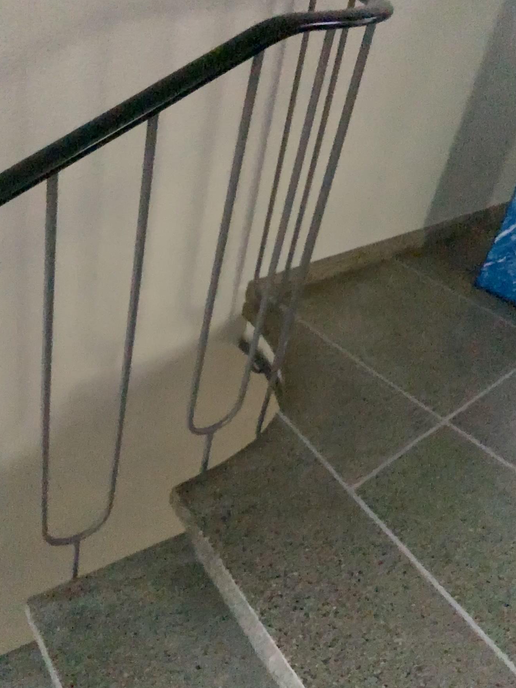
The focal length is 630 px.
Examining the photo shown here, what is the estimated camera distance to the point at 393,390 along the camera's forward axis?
1764 millimetres

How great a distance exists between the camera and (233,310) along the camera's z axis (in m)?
1.99

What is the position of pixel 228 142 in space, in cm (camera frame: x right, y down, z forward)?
(-8, -51, 158)

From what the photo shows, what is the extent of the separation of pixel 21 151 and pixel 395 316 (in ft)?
4.30

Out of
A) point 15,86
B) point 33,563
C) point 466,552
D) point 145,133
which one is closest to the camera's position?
point 145,133

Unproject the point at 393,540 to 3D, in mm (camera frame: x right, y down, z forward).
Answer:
(281, 408, 1323)

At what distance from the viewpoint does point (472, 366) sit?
6.36 ft

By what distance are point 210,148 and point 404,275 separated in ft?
3.57

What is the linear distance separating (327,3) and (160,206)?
63 centimetres

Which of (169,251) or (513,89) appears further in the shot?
(513,89)

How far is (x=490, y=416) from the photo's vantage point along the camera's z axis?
68.3 inches

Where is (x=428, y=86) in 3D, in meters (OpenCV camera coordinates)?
(0.57, -0.86, 2.10)

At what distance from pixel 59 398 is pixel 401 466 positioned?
88 cm

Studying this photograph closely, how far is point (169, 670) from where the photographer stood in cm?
120

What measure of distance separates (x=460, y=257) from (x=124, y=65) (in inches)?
69.4

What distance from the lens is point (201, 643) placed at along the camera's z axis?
124cm

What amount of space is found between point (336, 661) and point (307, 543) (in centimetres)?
24

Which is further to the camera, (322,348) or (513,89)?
(513,89)

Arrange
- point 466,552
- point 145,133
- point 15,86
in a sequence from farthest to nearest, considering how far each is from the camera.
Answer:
point 466,552, point 15,86, point 145,133

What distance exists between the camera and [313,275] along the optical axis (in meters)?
2.18

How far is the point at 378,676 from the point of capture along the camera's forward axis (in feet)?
3.57

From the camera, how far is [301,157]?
1.35 metres

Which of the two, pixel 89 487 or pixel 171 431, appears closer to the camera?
pixel 89 487
